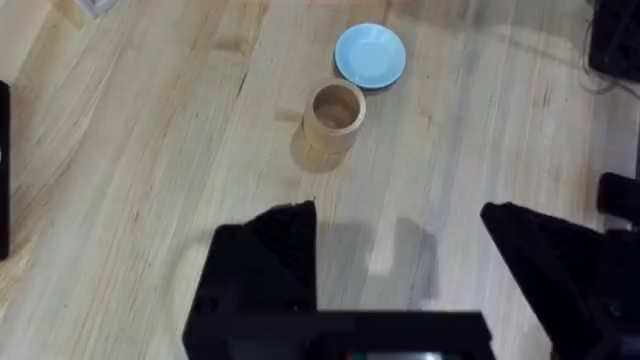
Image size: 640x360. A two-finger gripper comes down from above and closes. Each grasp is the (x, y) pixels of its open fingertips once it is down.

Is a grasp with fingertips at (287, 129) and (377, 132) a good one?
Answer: Yes

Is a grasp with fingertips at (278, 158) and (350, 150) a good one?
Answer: No

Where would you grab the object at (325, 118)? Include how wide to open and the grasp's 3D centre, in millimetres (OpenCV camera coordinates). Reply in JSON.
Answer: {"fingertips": [[295, 108], [369, 129]], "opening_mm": 77, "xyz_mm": [15, -65, 365]}

